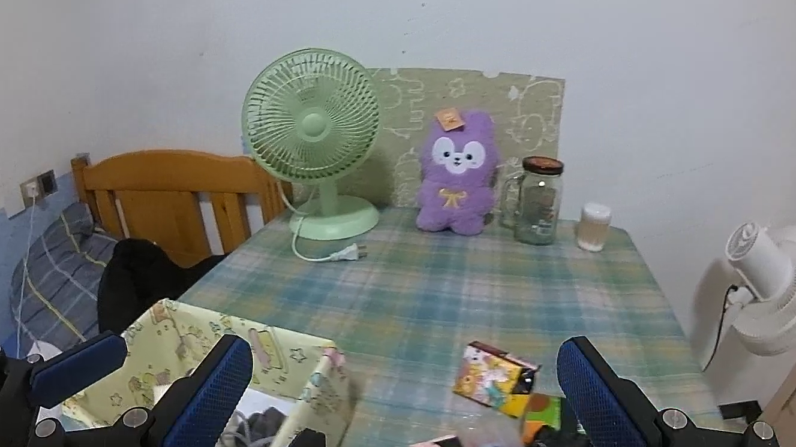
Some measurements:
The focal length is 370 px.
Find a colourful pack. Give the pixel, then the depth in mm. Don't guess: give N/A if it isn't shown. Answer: (494, 376), 313 mm
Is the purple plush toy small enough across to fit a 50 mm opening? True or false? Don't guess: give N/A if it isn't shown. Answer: False.
